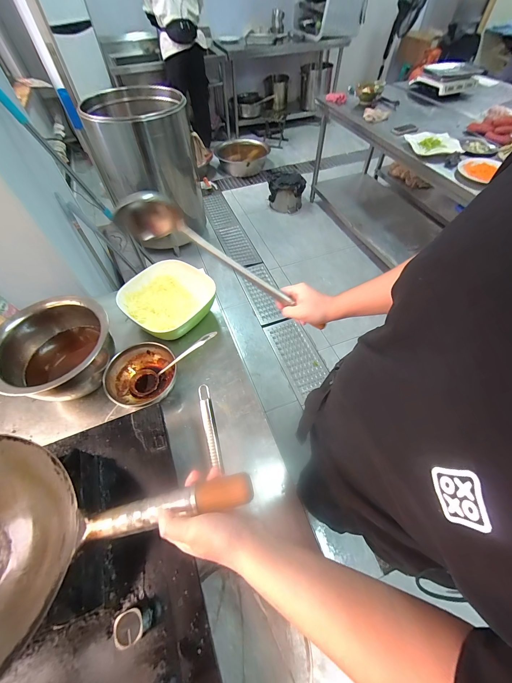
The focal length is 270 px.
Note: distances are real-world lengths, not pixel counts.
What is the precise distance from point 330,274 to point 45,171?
186.4cm

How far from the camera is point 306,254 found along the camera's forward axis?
92.14 inches

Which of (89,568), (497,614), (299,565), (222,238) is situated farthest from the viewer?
(222,238)

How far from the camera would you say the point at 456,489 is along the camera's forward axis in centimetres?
16.4

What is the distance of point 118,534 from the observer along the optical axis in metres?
0.34

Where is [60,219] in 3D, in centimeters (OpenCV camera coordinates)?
(-88.0, -55.1, 121.7)

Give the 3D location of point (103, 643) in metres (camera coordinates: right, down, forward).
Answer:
(-0.221, 0.437, 0.391)

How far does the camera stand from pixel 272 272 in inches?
87.67

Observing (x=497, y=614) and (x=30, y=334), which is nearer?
(x=497, y=614)

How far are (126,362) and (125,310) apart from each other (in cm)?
16.1

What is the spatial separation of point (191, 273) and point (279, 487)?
64.7cm

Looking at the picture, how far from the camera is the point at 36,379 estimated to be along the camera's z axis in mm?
672

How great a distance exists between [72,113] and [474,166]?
5.907ft

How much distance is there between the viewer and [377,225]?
2243 millimetres

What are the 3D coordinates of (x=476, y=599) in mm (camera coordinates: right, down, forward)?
(138, 161, 168)

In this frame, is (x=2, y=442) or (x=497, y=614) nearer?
(x=497, y=614)

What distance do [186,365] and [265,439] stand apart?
30.4 centimetres

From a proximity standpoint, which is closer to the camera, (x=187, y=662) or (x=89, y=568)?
(x=187, y=662)

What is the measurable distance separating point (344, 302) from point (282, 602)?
453mm

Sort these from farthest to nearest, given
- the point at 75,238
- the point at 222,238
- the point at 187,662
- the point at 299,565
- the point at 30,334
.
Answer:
1. the point at 222,238
2. the point at 75,238
3. the point at 30,334
4. the point at 187,662
5. the point at 299,565

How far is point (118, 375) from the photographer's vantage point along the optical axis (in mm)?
710

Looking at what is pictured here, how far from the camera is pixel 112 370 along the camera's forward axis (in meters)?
0.68

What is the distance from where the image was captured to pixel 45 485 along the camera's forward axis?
415 millimetres
